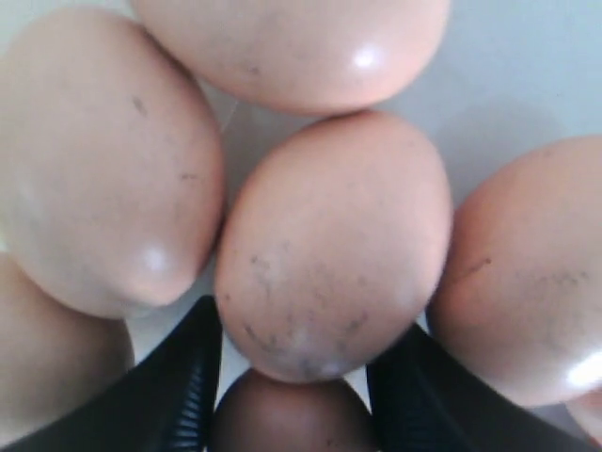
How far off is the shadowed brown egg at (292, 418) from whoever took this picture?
3.4 inches.
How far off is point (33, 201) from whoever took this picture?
3.0 inches.
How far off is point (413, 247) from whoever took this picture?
3.0 inches.
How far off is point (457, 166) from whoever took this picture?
4.7 inches.
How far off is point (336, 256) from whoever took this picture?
3.0 inches.
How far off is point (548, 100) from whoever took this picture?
4.4 inches.
